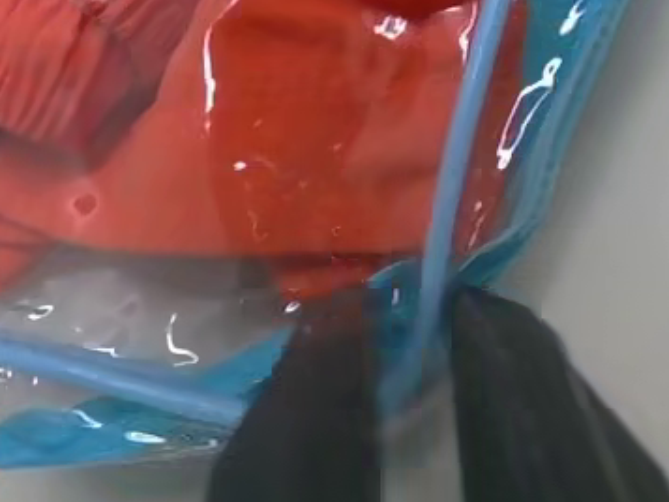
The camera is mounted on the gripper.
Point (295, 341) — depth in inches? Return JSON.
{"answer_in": 3.1}

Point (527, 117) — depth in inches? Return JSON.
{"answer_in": 3.9}

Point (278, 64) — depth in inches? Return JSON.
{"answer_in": 4.4}

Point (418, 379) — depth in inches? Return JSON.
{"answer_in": 3.7}

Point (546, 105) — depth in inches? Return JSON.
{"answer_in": 3.9}

